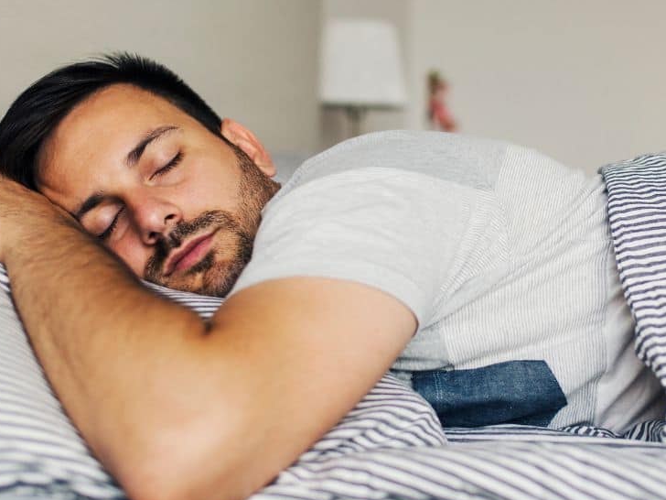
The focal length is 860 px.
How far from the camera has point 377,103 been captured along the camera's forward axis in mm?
3052

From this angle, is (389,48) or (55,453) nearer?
(55,453)

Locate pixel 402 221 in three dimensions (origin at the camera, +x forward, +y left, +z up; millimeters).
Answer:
(797, -65, 27)

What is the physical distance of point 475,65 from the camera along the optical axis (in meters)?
3.93

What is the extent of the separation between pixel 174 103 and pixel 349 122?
83.4 inches

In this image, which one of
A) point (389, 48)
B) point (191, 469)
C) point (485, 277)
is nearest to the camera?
point (191, 469)

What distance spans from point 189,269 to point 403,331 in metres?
0.35

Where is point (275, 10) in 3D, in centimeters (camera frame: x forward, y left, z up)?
(246, 16, 68)

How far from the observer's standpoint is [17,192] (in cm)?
107

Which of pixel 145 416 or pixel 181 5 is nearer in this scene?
pixel 145 416

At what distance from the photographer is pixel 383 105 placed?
307 cm

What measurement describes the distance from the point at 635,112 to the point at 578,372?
9.88 ft

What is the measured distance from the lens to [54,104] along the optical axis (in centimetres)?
117

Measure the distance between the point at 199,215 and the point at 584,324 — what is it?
18.2 inches

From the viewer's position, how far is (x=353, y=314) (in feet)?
2.29

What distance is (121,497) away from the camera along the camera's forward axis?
0.66 meters

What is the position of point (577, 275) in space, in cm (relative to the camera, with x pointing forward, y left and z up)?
(94, -27, -3)

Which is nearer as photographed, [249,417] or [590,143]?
[249,417]

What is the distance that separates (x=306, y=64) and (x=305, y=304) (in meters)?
2.20

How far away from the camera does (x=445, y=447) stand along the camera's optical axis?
70cm

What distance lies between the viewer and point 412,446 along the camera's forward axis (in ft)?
2.45

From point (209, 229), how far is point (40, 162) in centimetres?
28

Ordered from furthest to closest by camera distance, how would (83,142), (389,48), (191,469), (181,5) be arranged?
(389,48) > (181,5) > (83,142) > (191,469)
